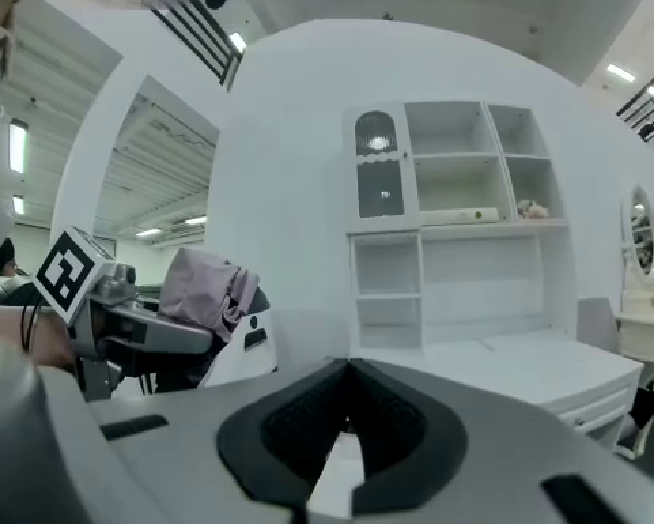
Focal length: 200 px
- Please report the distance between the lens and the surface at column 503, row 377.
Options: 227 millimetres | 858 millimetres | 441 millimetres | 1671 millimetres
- 441 millimetres
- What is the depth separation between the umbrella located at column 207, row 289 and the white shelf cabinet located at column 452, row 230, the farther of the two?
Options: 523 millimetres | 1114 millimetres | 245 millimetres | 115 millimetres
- 523 millimetres
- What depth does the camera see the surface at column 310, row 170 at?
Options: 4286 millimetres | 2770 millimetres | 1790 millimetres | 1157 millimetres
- 1157 millimetres
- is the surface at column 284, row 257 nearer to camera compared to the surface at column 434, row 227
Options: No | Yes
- No
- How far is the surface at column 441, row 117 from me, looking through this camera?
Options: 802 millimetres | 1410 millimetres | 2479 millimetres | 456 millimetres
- 802 millimetres
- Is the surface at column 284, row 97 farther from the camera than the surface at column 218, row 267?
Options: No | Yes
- Yes
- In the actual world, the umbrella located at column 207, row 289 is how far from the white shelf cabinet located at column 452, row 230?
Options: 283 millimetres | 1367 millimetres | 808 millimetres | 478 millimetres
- 808 millimetres
